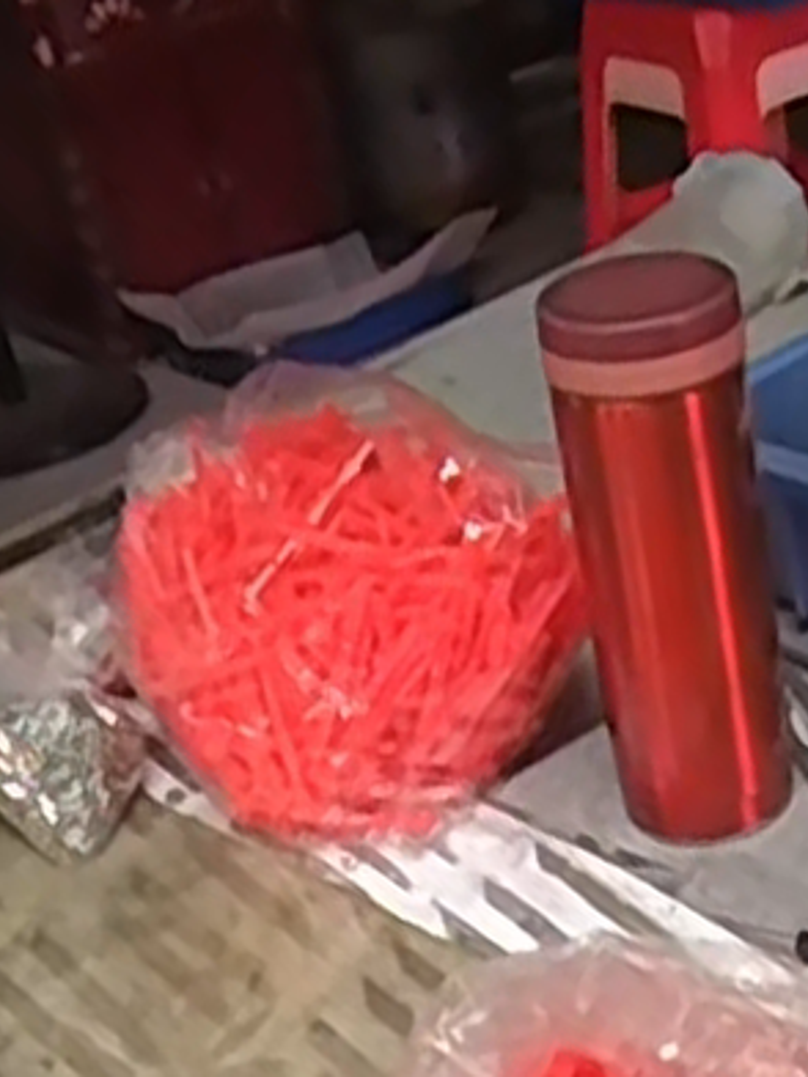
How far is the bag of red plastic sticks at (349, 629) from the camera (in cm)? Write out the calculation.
Edge pixels: (346, 368), (346, 837)
Real size ≈ 17.2 cm
Apparent size = 837 - 368 = 469 px
Focal length ≈ 1810 px
Depth = focal length · real size / apparent size = 1810 · 17.2 / 469 = 66.4 cm
